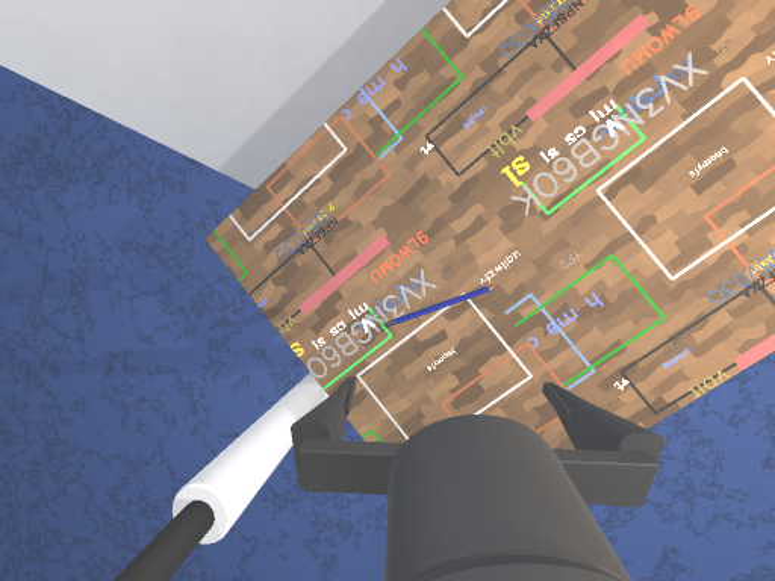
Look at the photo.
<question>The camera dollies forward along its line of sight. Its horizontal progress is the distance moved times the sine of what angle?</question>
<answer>Around 8°</answer>
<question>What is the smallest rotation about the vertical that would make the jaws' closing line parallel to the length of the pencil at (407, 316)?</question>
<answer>Around 21°</answer>
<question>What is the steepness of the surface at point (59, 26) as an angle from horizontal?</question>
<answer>Around 90°</answer>
